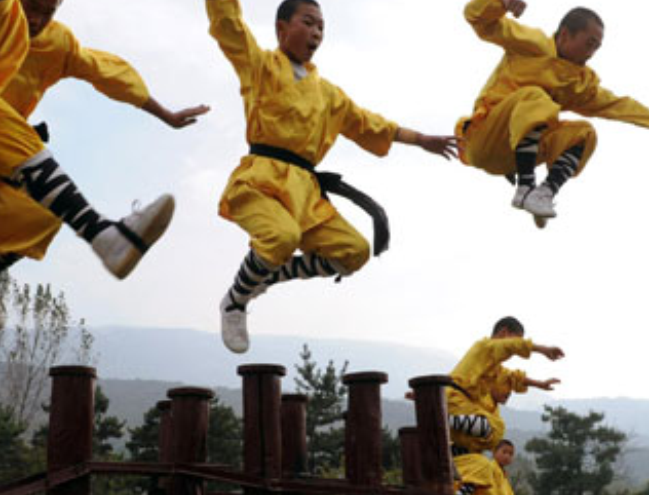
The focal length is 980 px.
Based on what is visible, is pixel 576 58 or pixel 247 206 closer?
pixel 247 206

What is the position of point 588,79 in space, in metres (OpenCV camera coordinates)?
(1.79, -1.14, 6.70)

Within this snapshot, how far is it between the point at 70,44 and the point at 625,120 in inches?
152

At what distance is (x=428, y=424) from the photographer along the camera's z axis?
6126 millimetres

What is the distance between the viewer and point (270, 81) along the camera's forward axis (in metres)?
5.61

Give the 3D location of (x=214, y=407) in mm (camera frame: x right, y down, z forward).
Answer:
(-3533, 5156, 31156)

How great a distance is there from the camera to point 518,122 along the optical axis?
639 cm

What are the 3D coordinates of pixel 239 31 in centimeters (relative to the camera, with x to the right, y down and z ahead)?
(-47, -119, 550)

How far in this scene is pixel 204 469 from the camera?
5117mm

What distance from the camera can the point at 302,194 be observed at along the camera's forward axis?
5.48 m

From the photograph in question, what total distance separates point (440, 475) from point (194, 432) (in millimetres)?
1654

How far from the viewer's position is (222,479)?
5036 millimetres

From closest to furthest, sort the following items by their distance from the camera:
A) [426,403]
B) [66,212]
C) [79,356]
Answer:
[66,212] → [426,403] → [79,356]

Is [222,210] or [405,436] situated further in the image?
[405,436]

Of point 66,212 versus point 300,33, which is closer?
point 66,212

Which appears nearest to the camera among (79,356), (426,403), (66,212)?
(66,212)

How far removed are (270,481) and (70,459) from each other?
1140 mm

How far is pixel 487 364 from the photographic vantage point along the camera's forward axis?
8.48 m

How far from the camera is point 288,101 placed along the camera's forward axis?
560 centimetres

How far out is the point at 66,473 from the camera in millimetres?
4510

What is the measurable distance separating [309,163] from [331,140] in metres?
0.33

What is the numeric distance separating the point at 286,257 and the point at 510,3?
242cm

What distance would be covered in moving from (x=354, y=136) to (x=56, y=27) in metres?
1.96
